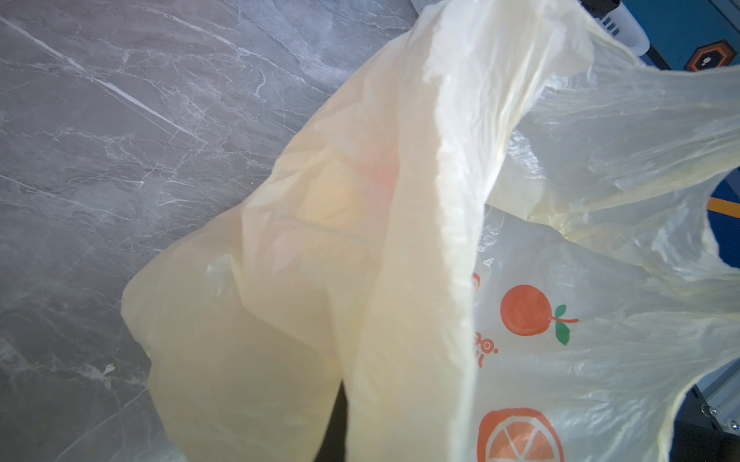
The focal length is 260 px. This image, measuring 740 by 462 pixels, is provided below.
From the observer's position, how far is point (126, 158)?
0.258 meters

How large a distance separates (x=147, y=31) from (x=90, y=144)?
153 millimetres

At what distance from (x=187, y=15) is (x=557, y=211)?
456mm

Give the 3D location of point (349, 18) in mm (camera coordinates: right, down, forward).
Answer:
(-17, -295, 395)

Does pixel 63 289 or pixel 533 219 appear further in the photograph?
pixel 63 289

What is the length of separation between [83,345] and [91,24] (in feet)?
1.092

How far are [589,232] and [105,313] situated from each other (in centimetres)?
36.8

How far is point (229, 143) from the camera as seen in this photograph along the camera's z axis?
287mm

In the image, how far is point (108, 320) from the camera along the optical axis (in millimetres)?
214

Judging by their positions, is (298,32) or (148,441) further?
(298,32)

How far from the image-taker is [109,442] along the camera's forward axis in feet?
0.628

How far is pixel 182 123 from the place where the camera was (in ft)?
0.928

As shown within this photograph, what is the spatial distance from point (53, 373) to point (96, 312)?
0.147 feet

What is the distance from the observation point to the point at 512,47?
82 millimetres

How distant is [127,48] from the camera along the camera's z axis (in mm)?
298

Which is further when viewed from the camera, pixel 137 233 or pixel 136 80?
pixel 136 80

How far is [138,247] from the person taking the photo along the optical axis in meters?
0.236

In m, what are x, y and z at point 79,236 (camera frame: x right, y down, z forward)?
(-0.248, 0.009, 0.228)

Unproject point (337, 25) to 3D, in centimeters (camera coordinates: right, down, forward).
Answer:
(-3.5, -27.8, 38.4)

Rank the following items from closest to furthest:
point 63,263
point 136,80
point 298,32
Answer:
point 63,263, point 136,80, point 298,32

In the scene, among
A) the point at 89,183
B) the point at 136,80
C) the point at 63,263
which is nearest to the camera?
the point at 63,263

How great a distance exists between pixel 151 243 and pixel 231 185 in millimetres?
86

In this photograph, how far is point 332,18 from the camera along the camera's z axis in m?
0.387
